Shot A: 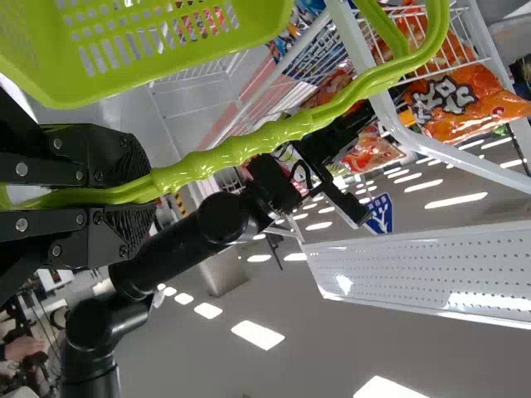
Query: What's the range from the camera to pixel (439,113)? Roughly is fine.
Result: 21 inches
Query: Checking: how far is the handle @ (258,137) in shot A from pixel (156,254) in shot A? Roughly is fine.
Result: 13 inches
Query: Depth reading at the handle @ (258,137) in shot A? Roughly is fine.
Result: 7 inches
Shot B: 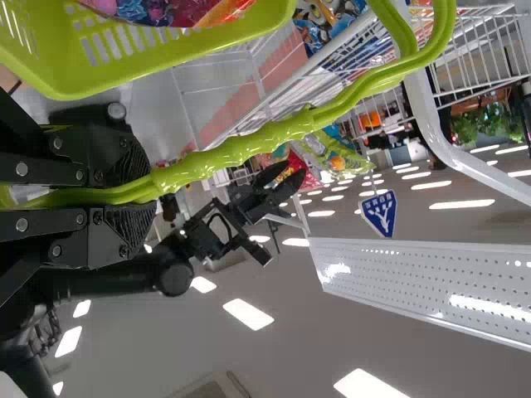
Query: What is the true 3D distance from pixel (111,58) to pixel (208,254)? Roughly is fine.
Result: 14 inches
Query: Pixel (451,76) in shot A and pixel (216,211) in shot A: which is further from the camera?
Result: Pixel (451,76) in shot A
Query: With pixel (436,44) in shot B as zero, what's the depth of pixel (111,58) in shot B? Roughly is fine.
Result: 6 inches
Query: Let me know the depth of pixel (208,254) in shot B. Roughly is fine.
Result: 23 inches
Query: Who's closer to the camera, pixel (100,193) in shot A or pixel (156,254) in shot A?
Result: Pixel (100,193) in shot A
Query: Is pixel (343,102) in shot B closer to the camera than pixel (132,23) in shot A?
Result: Yes
